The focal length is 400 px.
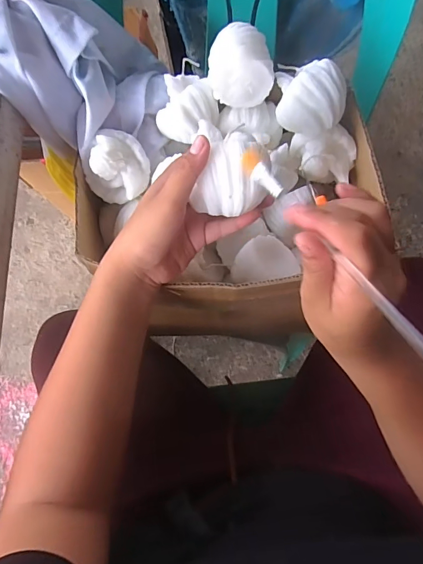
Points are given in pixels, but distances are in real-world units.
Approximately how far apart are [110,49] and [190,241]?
0.865 ft

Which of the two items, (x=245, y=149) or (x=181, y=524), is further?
(x=181, y=524)

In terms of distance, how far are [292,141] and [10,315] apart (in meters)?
0.909

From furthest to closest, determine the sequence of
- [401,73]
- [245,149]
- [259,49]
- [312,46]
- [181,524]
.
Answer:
[401,73]
[312,46]
[259,49]
[181,524]
[245,149]

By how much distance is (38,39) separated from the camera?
1.246 feet

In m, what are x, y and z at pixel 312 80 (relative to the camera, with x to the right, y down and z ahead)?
(0.095, -0.189, 0.372)

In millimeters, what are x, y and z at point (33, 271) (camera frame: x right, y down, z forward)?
(-492, -28, 1095)

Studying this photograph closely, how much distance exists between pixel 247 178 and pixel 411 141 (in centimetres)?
98.9

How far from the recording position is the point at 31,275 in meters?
1.092

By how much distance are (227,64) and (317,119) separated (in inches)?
4.00

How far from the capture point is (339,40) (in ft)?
1.775

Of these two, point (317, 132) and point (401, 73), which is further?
point (401, 73)

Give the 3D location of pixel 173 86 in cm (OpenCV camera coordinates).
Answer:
(-3.8, -19.5, 39.7)

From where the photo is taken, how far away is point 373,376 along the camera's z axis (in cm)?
29.1

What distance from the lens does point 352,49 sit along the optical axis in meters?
0.529

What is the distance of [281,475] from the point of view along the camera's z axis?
0.414m

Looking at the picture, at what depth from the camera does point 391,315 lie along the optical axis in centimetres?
21.3

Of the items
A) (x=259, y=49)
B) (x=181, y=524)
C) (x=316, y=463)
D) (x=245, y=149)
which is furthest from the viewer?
(x=316, y=463)

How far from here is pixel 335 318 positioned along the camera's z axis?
258 mm

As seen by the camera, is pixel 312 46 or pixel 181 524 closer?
pixel 181 524

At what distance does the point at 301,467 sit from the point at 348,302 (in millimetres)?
258

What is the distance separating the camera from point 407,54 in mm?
1167

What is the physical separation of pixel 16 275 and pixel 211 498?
0.907 metres
